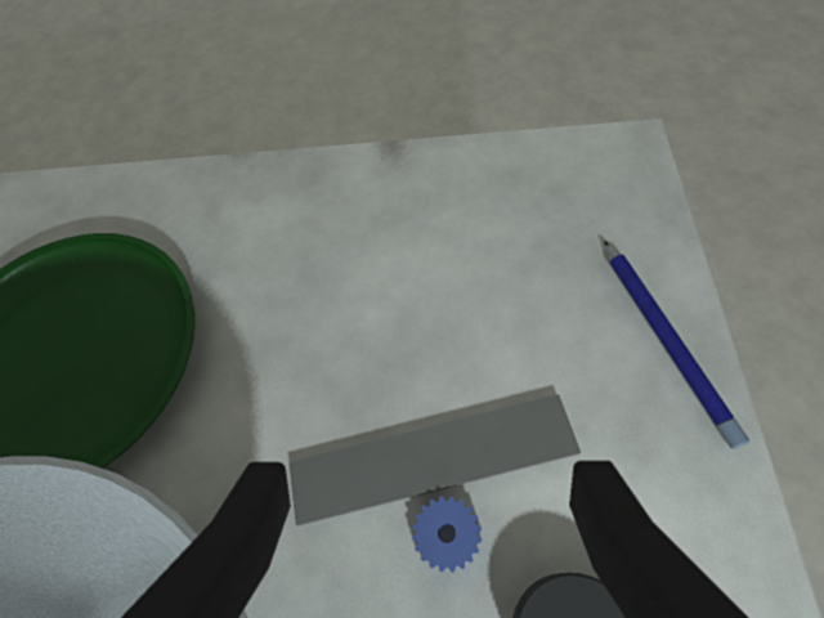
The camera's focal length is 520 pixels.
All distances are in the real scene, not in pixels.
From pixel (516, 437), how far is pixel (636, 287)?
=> roughly 4.5 inches
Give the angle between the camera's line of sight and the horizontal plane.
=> roughly 62°
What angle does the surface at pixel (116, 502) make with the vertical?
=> roughly 29°
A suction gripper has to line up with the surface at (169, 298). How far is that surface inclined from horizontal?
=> roughly 21°
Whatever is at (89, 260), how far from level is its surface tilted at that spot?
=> roughly 23°
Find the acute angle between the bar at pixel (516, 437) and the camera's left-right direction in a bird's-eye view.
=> roughly 13°
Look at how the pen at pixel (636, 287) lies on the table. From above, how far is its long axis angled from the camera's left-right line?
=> roughly 71°
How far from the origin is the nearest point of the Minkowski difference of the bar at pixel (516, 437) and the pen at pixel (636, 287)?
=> roughly 2.6 inches
